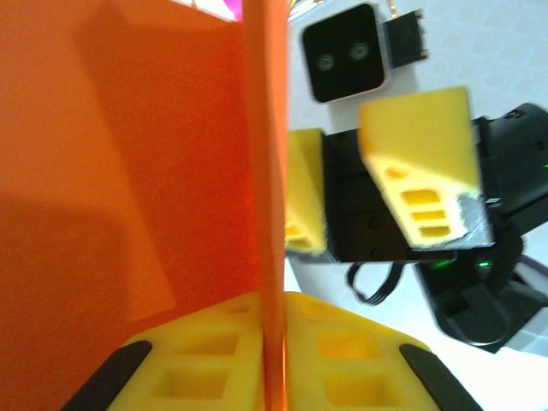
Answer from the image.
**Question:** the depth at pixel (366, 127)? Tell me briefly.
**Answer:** 8.7 centimeters, roughly.

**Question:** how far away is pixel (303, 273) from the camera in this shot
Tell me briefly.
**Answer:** Somewhere near 73.7 centimeters.

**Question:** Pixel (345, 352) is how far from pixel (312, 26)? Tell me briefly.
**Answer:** It comes to 16.2 centimeters.

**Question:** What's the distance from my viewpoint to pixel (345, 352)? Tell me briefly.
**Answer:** Looks like 7.1 centimeters.

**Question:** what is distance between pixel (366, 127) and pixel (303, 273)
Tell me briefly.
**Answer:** Estimated: 67.4 centimeters.

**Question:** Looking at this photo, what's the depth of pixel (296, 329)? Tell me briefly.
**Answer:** That's 6.8 centimeters.

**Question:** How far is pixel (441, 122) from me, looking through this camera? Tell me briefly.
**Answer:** Roughly 9.1 centimeters.

